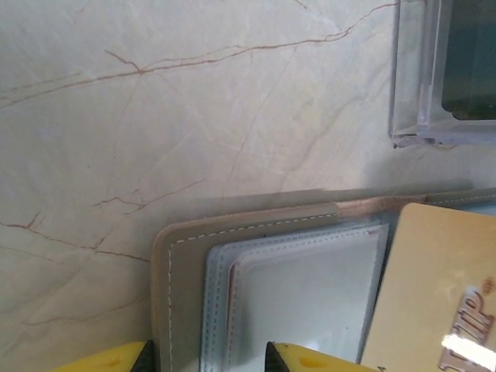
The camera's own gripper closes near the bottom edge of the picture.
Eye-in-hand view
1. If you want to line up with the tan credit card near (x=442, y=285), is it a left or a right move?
right
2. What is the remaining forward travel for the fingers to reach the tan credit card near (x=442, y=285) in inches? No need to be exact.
1
